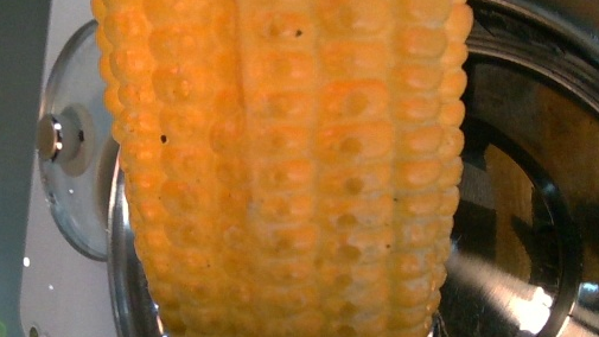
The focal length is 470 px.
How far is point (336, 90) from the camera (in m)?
0.054
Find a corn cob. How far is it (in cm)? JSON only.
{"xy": [280, 166], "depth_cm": 5.5}
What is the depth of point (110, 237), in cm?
22.9
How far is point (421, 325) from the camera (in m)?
0.064
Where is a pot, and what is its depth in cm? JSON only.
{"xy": [529, 250], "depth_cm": 20.6}
